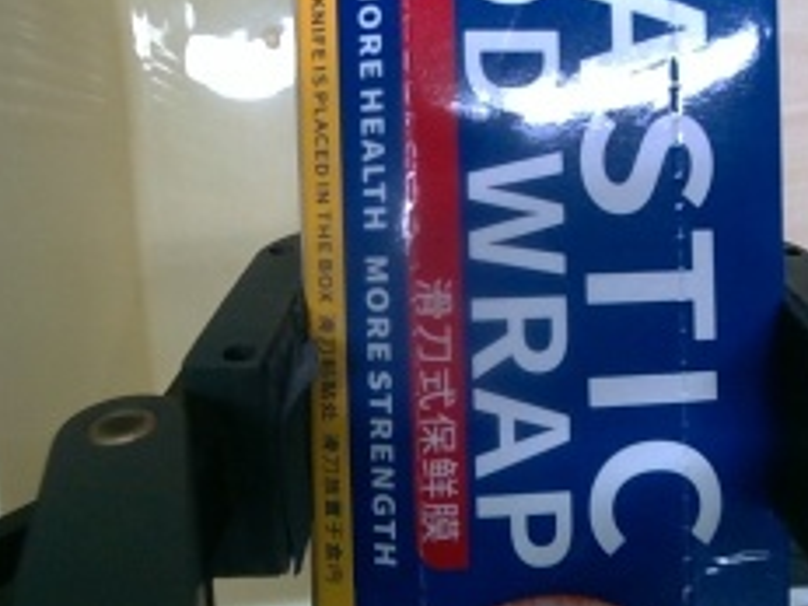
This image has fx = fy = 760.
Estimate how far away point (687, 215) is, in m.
0.085
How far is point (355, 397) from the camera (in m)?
0.082
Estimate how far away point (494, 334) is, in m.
0.083
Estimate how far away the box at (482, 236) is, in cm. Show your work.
True span ≈ 5.3 cm
Opposite edges: (304, 240), (776, 232)
Span in pixels = sqrt((776 - 304)^2 + (240 - 232)^2) = 472 px
Depth = focal length * true span / span in pixels = 760 * 5.3 / 472 = 8.5 cm
